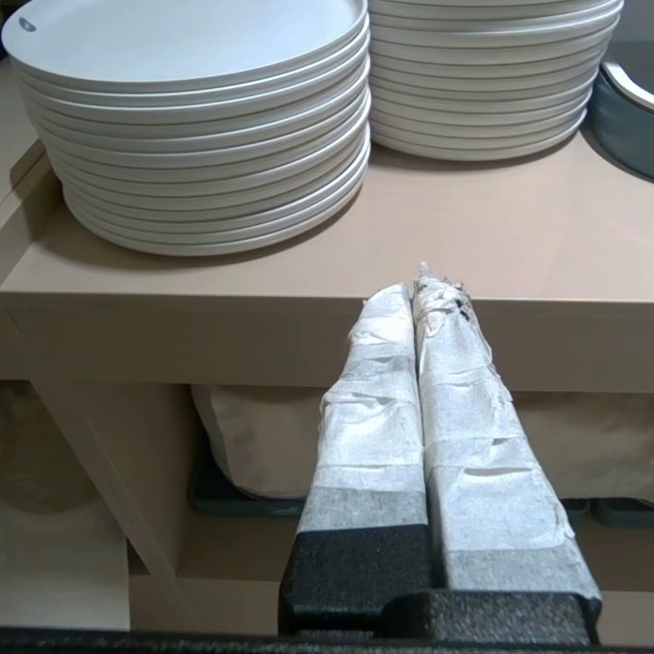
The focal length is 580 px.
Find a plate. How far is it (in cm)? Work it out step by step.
Position in the image: (104, 46)
Endpoints: (4, 46), (342, 46)
Apparent size = 342 - 4 = 338 px
Actual size: about 19.7 cm
Depth = focal length * actual size / apparent size = 580 * 19.7 / 338 = 33.8 cm
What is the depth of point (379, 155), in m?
0.49
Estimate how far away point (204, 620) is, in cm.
77.6
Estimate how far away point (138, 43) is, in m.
0.34
